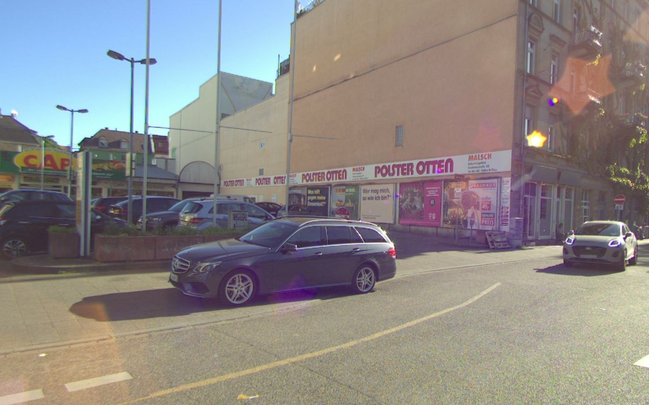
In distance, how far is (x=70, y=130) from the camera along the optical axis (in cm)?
2647

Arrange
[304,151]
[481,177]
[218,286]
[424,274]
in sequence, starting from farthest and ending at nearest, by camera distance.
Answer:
[304,151] → [481,177] → [424,274] → [218,286]

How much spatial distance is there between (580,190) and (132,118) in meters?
24.4

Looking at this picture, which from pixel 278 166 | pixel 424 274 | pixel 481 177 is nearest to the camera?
pixel 424 274

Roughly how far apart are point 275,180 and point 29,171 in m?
24.0

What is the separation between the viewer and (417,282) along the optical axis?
10.3 meters

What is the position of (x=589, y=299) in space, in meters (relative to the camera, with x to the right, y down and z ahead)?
(5.05, 1.77, 7.97)

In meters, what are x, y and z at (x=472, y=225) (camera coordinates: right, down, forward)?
(7.81, 1.15, 22.57)

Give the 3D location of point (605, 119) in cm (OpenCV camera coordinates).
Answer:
(1821, -516, 2751)

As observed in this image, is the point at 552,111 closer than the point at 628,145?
Yes

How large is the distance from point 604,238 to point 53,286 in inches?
575

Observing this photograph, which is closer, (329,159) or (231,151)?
(329,159)

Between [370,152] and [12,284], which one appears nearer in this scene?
[12,284]

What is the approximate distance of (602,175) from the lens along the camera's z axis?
89.8 ft

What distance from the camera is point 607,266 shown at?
13554 mm

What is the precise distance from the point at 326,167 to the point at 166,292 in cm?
2809

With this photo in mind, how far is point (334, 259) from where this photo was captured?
8696 millimetres

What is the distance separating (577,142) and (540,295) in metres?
20.8

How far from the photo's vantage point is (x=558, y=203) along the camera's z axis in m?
24.0

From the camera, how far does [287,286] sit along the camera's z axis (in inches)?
319

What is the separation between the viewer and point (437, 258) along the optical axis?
1481 centimetres

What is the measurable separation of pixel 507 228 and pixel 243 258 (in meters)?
17.0

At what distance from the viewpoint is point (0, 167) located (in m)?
43.6
